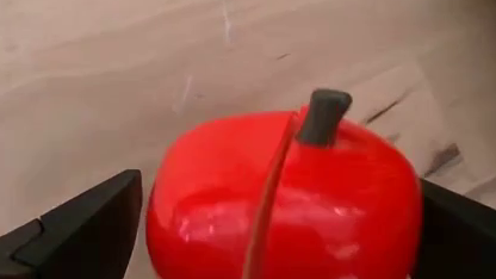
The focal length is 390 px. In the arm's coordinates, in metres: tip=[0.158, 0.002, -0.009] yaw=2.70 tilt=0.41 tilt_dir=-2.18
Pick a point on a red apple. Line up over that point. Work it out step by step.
Red apple: at (284, 222)
Where the gripper would land: (268, 184)
Offset right in the image ≈ -0.004 m
Offset up in the image ≈ -0.002 m
Image right, in the arm's axes = (cos(yaw), sin(yaw)) = (cos(2.70), sin(2.70)) = (-0.904, 0.427)
Image up, in the arm's axes = (-sin(yaw), cos(yaw)) = (-0.427, -0.904)
Move = offset right × image right + offset up × image up = -0.004 × (-0.904, 0.427) + (-0.002) × (-0.427, -0.904) = (0.004, 0.000) m
Goal = tip + move = (0.158, 0.002) + (0.004, 0.000) = (0.162, 0.002) m
Length of the move = √(0.004² + 0.000²) = 0.004 m
Lined up to begin with (within 0.02 m)? 0.004 < 0.02, so yes
